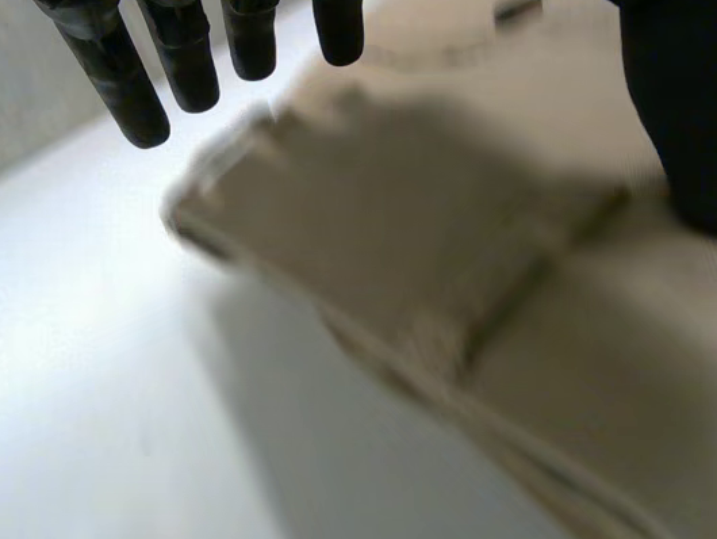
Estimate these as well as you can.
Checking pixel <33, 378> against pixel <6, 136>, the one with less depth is pixel <33, 378>.
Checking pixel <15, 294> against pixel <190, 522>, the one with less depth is pixel <190, 522>.
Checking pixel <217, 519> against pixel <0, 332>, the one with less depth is pixel <217, 519>.
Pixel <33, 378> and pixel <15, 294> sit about 95mm from each other.
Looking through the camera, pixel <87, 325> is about 379mm away.
